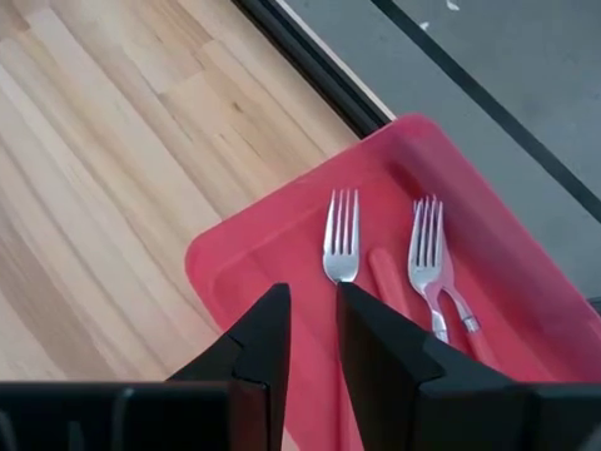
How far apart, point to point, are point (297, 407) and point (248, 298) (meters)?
0.077 m

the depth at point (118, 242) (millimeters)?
275 mm

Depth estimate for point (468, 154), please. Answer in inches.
54.4 in

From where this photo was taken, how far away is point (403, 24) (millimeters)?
1530 mm

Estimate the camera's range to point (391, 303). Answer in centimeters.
28.8 cm

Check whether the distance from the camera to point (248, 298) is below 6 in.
no

